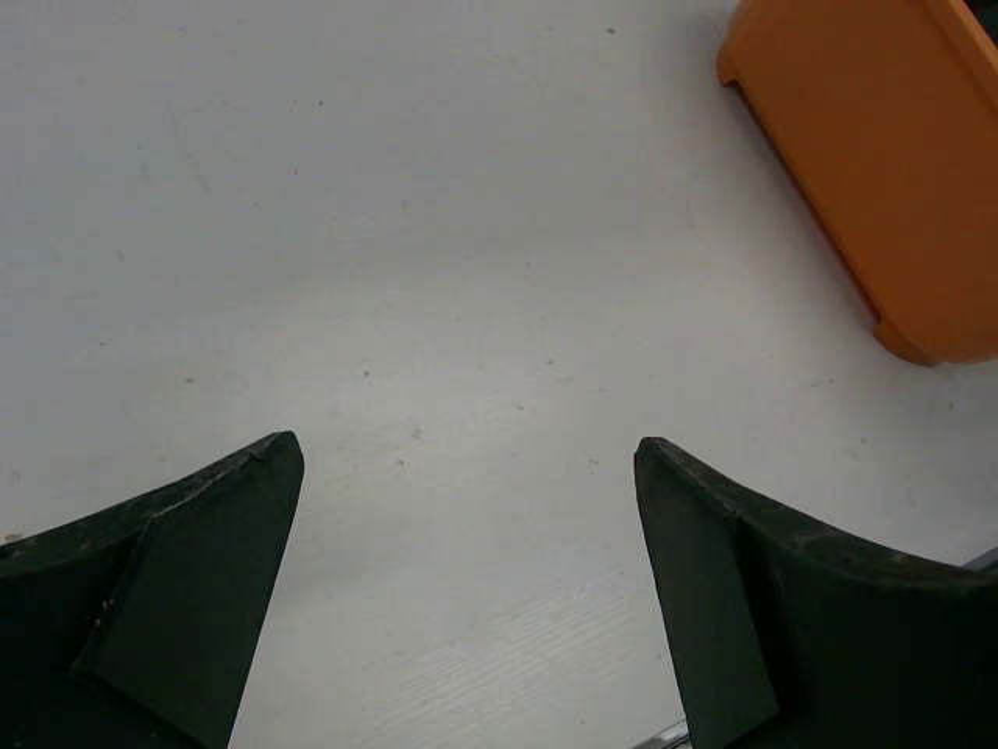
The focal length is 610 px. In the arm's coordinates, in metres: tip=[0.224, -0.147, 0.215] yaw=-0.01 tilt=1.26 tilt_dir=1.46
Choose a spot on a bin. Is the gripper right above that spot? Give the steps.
Bin: at (874, 156)
Spot straight below the gripper: (367, 534)
Error right in the picture ≈ 0.312 m
Error up in the picture ≈ 0.255 m
Picture right, in the arm's axes = (cos(yaw), sin(yaw)) = (cos(-0.01), sin(-0.01)) = (1.000, -0.010)
Picture up, in the arm's axes = (-sin(yaw), cos(yaw)) = (0.010, 1.000)
Move = error right × picture right + error up × picture up = 0.312 × (1.000, -0.010) + 0.255 × (0.010, 1.000) = (0.315, 0.252) m
Target = tip + move = (0.224, -0.147) + (0.315, 0.252) = (0.539, 0.105) m
Distance to move = √(0.315² + 0.252²) = 0.403 m
Lined up (within 0.02 m)? 0.403 ≥ 0.02, so no
